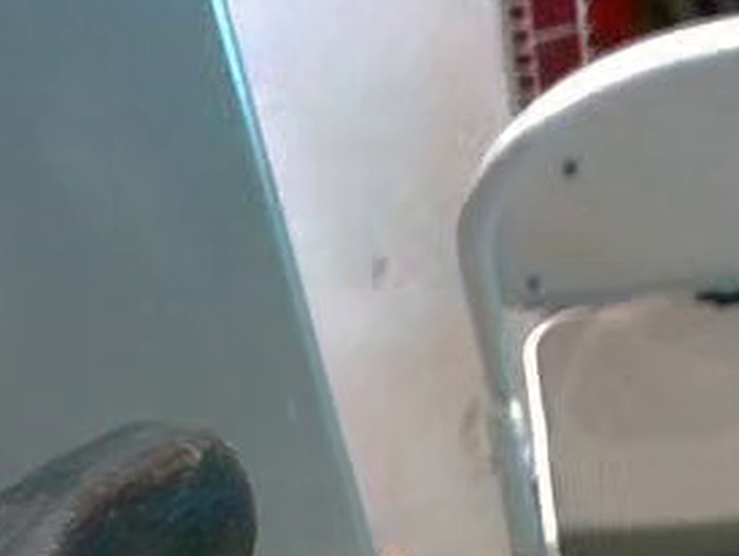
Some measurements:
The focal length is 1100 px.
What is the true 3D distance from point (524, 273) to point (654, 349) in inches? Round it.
13 in.

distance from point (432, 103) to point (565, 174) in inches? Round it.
16 in.

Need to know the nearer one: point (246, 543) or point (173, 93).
Point (246, 543).

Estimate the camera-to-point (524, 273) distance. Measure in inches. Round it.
25 in.

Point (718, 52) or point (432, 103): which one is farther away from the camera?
Point (432, 103).

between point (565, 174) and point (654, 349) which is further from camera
Point (654, 349).

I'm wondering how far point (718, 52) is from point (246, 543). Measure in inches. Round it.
18 in.

